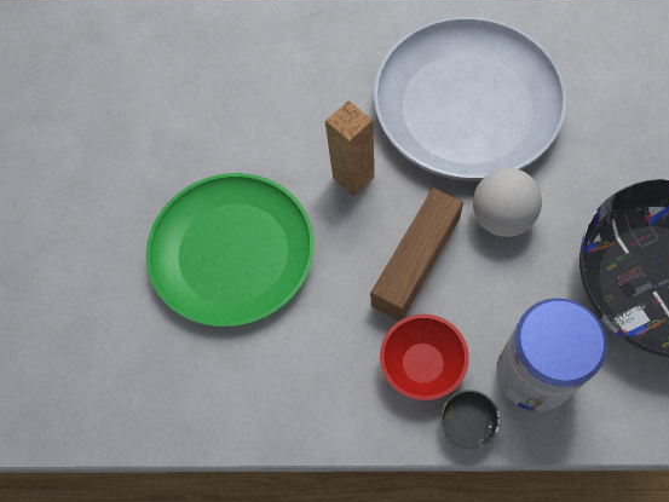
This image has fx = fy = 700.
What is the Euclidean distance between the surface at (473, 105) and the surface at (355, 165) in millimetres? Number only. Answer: 172
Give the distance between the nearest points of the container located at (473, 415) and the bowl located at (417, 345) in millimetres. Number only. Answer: 4
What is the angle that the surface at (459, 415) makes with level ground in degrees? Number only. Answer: 0
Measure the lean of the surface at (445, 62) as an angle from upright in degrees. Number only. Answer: 89
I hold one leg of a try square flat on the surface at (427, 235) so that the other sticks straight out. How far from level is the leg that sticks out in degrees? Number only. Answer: 90
